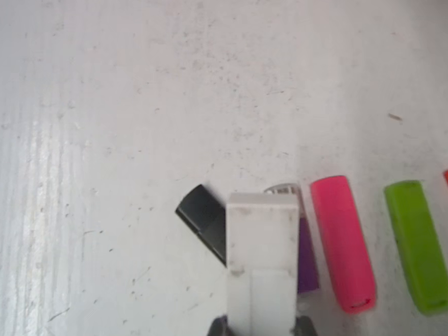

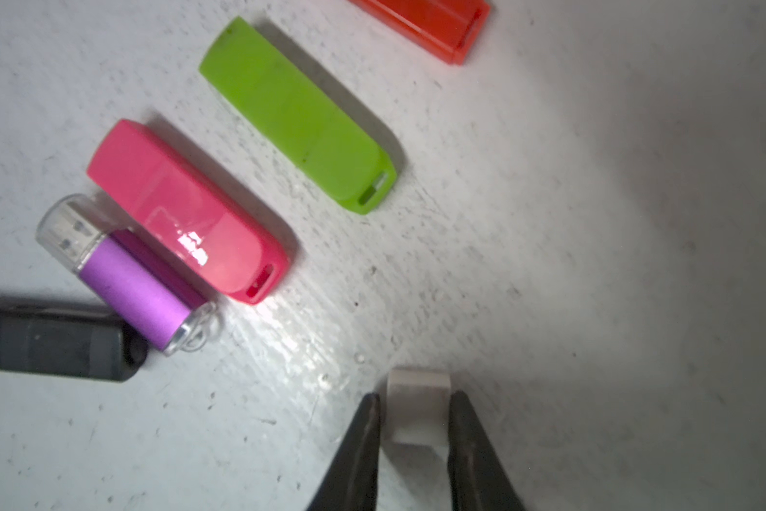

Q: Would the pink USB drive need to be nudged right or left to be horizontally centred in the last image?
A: right
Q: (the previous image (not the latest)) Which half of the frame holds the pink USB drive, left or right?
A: right
